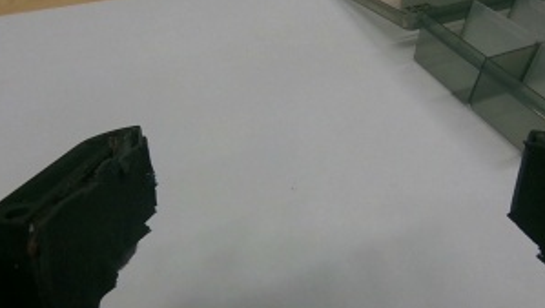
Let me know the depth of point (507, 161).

23.3 centimetres

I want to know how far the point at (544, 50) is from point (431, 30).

7.3 centimetres

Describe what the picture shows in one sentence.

Two dark, rough-edged gripper fingers are spread apart over a mostly bare white surface, with part of a clear grey compartmented container at the upper right.

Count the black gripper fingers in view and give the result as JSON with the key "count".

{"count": 2}

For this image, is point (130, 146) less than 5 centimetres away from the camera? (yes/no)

no

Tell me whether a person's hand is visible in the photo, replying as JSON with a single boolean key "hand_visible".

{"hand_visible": false}

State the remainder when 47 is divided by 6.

The remainder is 5.

